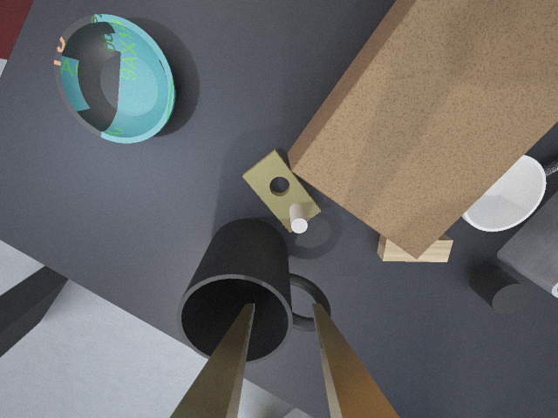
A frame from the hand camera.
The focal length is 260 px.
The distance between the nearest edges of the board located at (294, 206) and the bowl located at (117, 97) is 6.8 cm.
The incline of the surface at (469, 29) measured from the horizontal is 0 deg.
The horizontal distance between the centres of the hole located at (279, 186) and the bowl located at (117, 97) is 13.8 cm.
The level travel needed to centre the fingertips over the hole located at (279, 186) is 6.1 cm.
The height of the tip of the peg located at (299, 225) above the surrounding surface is 3.4 cm.
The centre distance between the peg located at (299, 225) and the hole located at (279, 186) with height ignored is 2.5 cm.
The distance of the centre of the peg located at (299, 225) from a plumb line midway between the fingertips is 4.2 cm.
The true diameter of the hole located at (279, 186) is 1.7 cm.
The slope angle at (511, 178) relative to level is 54 deg.
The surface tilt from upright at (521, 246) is 0 deg.
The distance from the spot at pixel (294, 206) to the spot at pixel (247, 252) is 5.8 cm.
